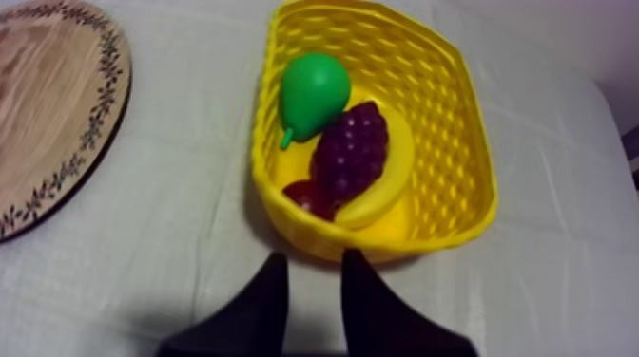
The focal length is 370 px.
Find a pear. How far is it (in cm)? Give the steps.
Position in the image: (314, 89)
Edge pixels: (314, 52), (314, 136)
Size in pixels = 136 - 52 = 84 px
Real size ≈ 7.5 cm
Depth = focal length × real size / size in pixels = 370 × 7.5 / 84 = 33.0 cm
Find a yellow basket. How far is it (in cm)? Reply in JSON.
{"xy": [457, 142], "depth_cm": 31.0}
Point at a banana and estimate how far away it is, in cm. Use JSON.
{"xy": [392, 180], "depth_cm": 33.3}
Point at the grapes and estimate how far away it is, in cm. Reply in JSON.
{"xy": [350, 150], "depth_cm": 29.0}
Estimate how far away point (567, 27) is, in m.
0.54
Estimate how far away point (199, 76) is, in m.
0.34
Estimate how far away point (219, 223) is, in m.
0.29
